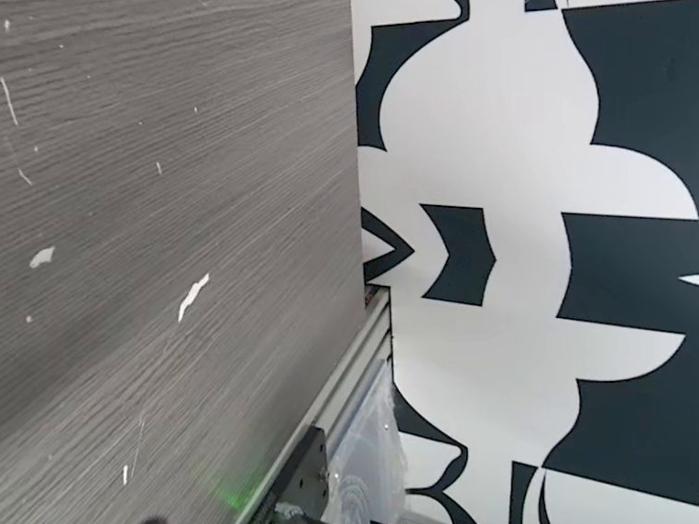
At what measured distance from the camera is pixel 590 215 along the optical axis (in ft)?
1.977

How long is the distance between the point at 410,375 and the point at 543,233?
0.684ft

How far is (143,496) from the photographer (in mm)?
298

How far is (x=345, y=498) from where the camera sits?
580mm

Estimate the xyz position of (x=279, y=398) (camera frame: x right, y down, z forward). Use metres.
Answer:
(-0.054, 0.091, 0.451)

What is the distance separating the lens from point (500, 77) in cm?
58.0

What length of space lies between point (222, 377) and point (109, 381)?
0.104 meters

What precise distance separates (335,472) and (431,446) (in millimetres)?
226

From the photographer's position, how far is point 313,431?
499 millimetres

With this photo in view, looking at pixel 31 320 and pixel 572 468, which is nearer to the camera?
pixel 31 320

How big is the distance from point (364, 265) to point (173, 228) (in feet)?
1.317

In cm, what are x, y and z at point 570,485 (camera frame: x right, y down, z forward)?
(21.2, 21.0, 71.1)

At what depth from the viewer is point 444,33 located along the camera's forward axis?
0.580m

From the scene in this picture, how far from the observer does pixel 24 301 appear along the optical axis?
213mm

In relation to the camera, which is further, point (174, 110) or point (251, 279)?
point (251, 279)

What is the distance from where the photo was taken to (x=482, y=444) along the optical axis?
72.7cm

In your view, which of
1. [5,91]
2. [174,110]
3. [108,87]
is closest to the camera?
[5,91]

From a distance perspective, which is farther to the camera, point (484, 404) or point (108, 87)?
point (484, 404)

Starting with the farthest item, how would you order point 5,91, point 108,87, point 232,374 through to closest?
1. point 232,374
2. point 108,87
3. point 5,91

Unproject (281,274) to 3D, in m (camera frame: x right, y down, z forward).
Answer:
(-0.051, 0.007, 0.435)

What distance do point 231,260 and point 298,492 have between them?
0.187 meters

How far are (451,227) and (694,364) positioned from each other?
227mm

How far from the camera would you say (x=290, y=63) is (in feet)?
1.390
